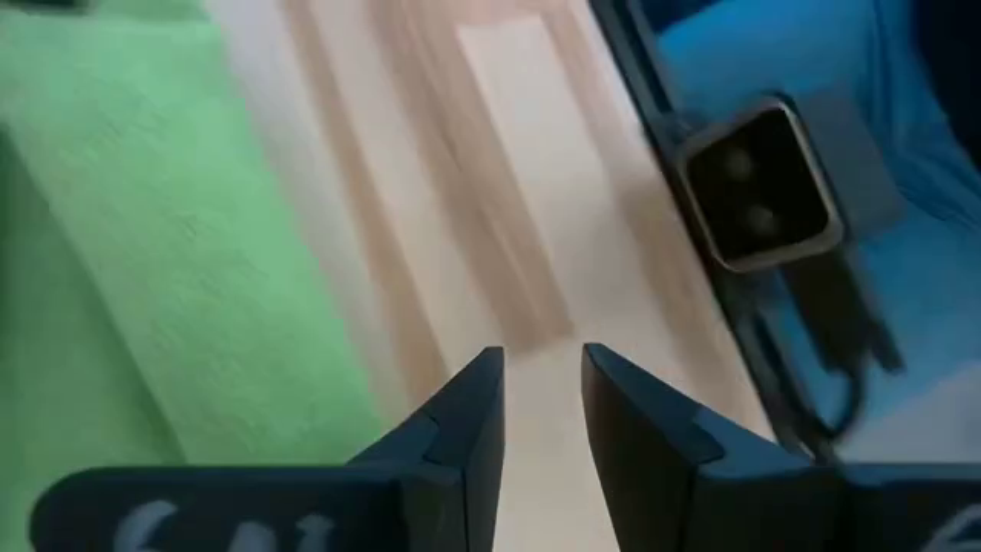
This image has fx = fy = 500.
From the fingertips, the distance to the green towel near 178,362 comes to 10 cm.
